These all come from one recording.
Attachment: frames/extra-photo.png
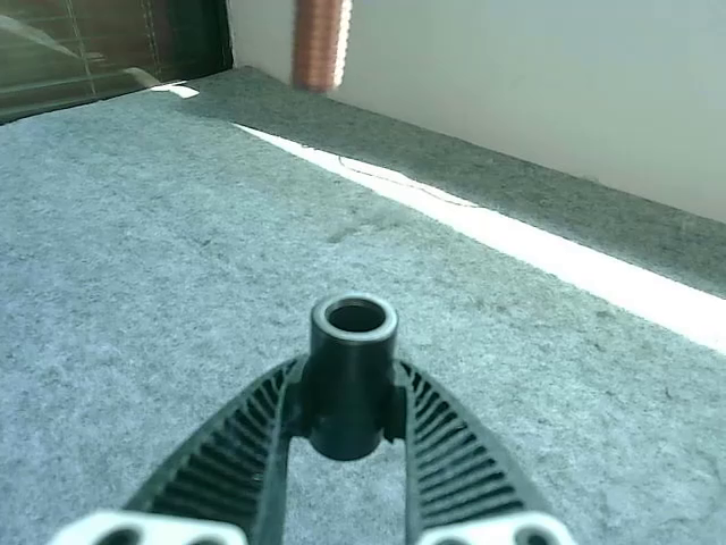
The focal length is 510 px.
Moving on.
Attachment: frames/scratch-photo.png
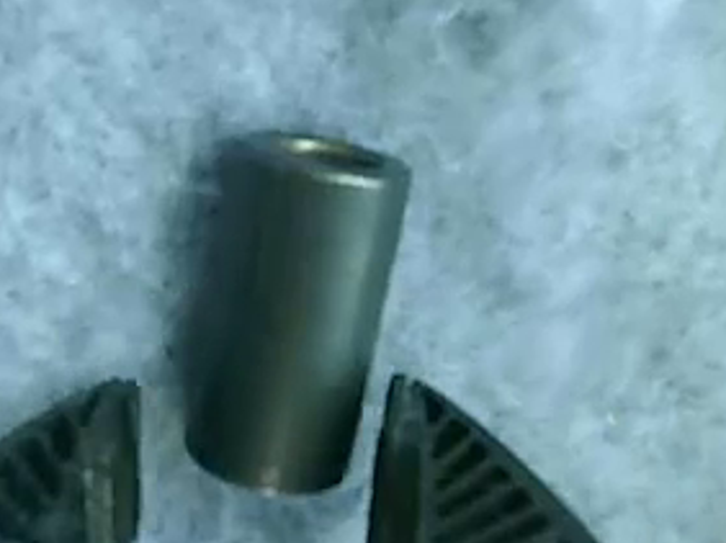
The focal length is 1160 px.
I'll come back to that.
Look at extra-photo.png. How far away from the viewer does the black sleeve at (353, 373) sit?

11.0 centimetres

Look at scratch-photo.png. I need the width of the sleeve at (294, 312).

2.1 centimetres

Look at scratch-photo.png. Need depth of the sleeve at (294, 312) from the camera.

11.4 centimetres

